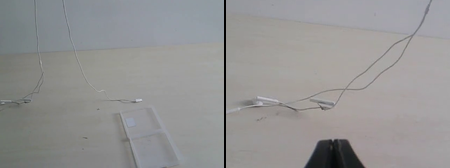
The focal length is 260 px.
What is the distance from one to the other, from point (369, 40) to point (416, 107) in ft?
0.831

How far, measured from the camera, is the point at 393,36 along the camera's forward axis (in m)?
0.703

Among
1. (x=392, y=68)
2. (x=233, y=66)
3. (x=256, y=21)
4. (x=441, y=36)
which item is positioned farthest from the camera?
(x=441, y=36)

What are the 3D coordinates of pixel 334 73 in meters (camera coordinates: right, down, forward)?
(-0.006, -0.021, 0.507)

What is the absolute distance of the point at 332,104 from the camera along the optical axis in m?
0.430

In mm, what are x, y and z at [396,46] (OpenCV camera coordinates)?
(144, -92, 657)

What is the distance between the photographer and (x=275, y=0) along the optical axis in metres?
0.637

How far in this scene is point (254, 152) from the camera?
32.8 cm

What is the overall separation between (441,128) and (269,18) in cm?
46.9

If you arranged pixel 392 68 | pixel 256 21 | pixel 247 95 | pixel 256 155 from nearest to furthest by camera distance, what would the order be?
pixel 256 155, pixel 247 95, pixel 392 68, pixel 256 21

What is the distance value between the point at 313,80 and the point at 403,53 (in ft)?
0.862

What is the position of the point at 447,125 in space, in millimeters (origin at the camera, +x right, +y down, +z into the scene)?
(176, 67, 436)

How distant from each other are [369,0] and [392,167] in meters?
0.447

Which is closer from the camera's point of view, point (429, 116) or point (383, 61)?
point (429, 116)

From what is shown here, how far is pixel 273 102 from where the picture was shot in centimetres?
41.0

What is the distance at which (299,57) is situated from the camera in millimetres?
533

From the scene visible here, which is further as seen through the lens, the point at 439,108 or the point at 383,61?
the point at 383,61

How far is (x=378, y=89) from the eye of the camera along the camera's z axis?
0.489 metres

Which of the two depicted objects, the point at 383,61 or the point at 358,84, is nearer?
the point at 358,84

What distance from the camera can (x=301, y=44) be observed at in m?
0.577

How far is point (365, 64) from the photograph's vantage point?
557mm

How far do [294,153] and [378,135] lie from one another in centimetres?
12.8

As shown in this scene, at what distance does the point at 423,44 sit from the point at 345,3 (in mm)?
226
